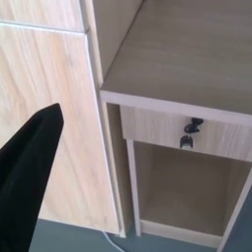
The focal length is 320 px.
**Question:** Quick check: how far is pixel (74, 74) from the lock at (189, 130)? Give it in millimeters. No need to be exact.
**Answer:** approx. 208mm

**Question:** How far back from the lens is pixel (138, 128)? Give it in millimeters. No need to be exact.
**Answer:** approx. 599mm

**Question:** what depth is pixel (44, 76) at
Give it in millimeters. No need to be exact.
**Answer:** approx. 553mm

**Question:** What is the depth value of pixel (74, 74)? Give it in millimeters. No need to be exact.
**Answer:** approx. 531mm

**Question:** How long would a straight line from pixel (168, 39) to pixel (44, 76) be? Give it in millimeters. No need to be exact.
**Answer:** approx. 242mm

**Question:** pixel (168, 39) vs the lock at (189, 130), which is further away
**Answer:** pixel (168, 39)

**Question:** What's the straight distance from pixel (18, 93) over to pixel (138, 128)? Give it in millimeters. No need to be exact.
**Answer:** approx. 224mm

